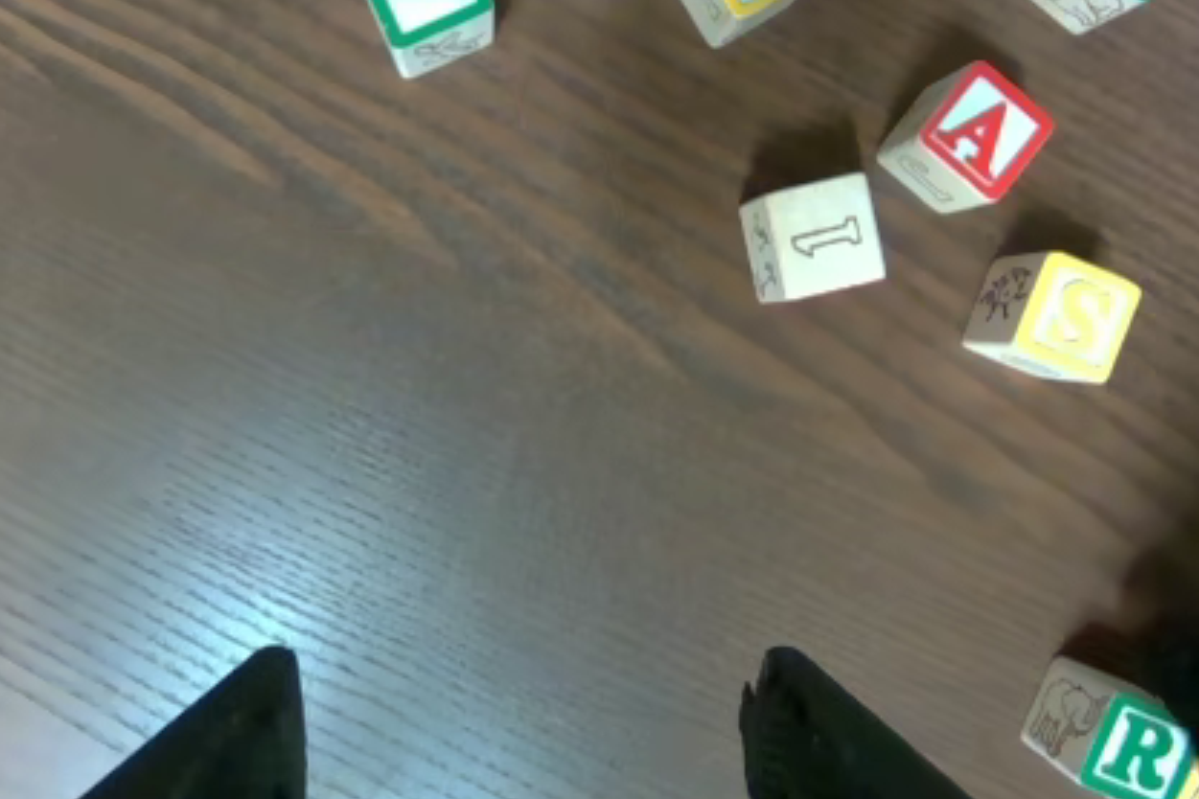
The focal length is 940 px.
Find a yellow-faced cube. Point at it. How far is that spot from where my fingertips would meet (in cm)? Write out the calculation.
Where the fingertips would meet: at (509, 702), depth ≈ 9.5 cm
Yellow-faced cube: at (1050, 314), depth ≈ 26.0 cm
Ahead = object depth - fingertip depth = 26.0 - 9.5 = 16.5 cm
Right of the fingertips ≈ 15.0 cm
Down from the fingertips ≈ -5.0 cm
Total distance = sqrt(ahead^2 + right^2 + down^2) = sqrt(16.5^2 + 15.0^2 + (-5.0)^2) = 22.9 cm
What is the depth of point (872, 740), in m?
0.073
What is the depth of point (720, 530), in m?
0.291
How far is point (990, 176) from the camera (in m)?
0.257
